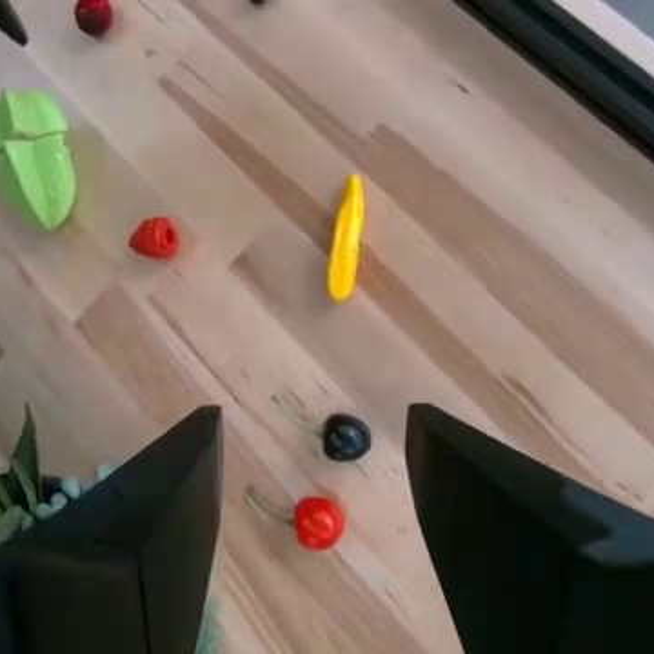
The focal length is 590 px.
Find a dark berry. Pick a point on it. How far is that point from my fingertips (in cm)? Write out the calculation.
Where the fingertips would meet: at (322, 428), depth ≈ 10.9 cm
Dark berry: at (346, 429), depth ≈ 28.6 cm
Forward = object depth − fingertip depth = 28.6 − 10.9 = 17.7 cm
Right of the fingertips ≈ 2.9 cm
Down from the fingertips ≈ 3.1 cm
Total distance = √(forward² + right² + down²) = √(17.7² + 2.9² + 3.1²) = 18.2 cm
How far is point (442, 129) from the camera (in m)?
0.303
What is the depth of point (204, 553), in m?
0.088
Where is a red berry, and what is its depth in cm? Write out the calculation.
Location: (320, 524)
Edges: (319, 498), (319, 549)
Size in pixels = 549 − 498 = 51 px
Physical size ≈ 2.4 cm
Distance = focal length × physical size / size in pixels = 590 × 2.4 / 51 = 27.8 cm
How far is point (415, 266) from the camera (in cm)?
30.2
